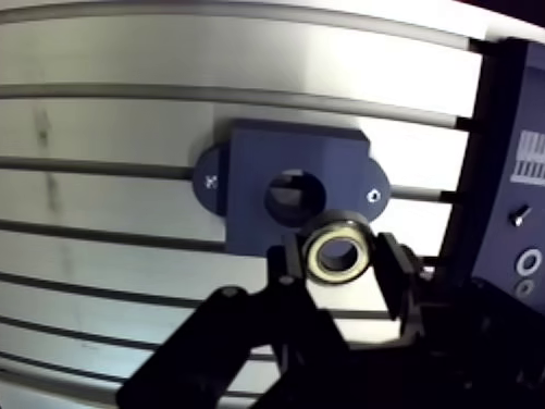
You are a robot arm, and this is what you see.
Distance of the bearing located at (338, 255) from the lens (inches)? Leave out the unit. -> 7.2
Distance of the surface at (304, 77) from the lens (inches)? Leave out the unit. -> 8.9
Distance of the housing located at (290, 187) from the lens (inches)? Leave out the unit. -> 10.0
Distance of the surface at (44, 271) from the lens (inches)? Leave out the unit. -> 11.1
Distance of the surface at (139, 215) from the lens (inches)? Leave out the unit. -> 10.3
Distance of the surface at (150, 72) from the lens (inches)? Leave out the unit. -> 8.8
